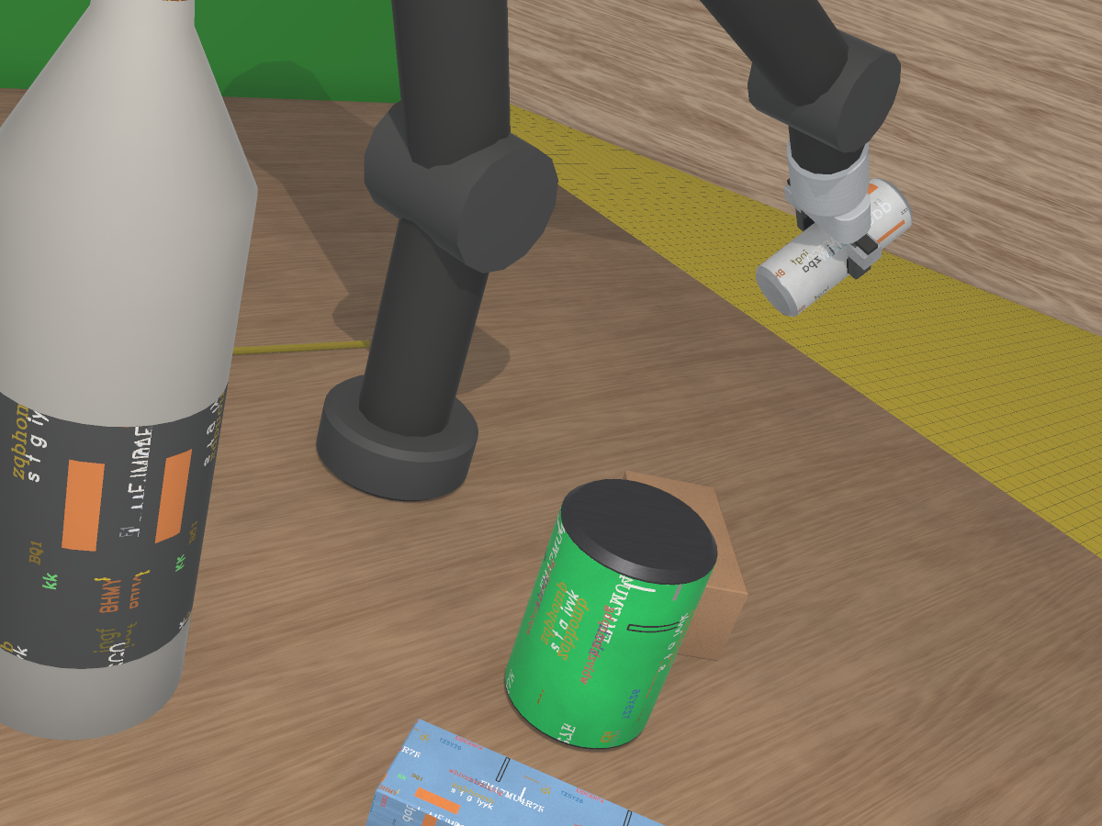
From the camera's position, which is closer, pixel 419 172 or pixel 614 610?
pixel 614 610

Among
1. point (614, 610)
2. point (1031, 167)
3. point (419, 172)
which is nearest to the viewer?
point (614, 610)

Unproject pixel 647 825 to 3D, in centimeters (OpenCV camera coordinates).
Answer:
(3.9, 16.6, 47.6)

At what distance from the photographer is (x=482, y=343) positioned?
0.89 m

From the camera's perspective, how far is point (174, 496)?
0.45 metres

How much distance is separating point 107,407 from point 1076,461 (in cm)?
254.5

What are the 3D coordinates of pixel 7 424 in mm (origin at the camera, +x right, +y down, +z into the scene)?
(-190, 4, 415)

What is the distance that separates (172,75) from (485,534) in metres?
0.36

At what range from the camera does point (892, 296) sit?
10.441 feet

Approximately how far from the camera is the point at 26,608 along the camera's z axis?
0.45m

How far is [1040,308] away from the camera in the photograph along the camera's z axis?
341.1 centimetres

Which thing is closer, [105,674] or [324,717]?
[105,674]

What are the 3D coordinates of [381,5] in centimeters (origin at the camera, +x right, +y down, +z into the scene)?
(-17.8, -42.9, 124.7)

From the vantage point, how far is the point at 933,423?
2556 mm

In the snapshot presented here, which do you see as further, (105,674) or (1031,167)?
(1031,167)

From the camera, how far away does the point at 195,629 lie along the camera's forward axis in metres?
0.56

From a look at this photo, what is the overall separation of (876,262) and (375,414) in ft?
9.63

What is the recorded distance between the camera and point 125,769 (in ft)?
1.58

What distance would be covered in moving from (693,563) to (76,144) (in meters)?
0.30

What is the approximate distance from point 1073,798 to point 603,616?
298 millimetres

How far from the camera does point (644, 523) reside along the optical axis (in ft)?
1.75

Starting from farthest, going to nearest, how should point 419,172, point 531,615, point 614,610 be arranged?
point 419,172 > point 531,615 > point 614,610

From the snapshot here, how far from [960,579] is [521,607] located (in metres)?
0.32
